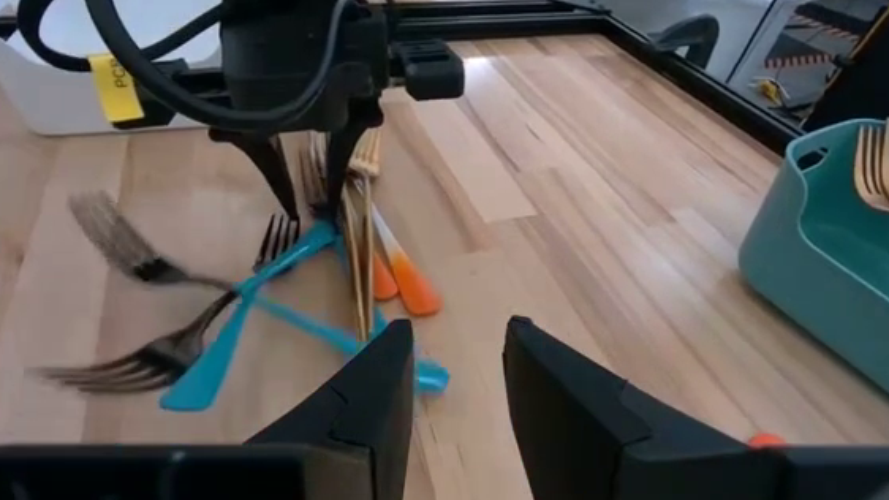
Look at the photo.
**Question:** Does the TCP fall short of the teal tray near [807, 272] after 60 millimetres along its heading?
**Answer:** yes

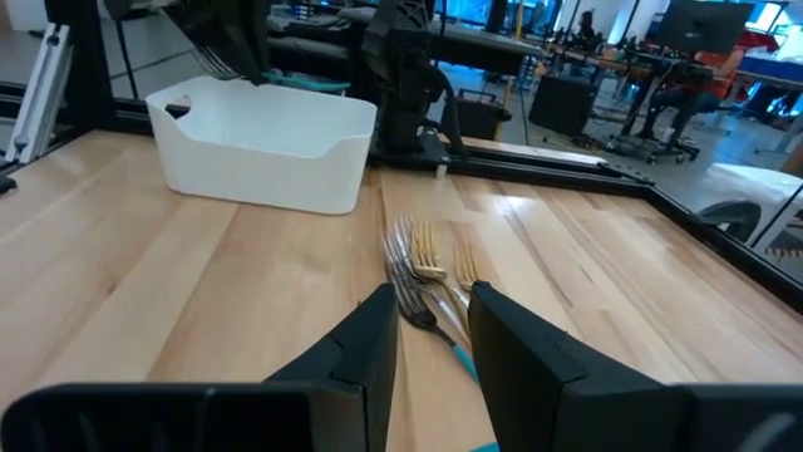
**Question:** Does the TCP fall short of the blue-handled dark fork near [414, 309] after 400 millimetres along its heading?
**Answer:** no

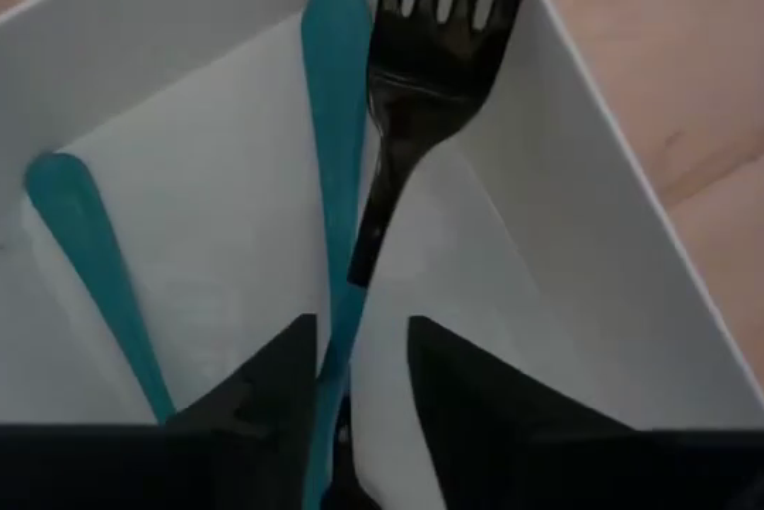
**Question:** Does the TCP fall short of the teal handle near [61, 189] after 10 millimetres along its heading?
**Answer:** yes

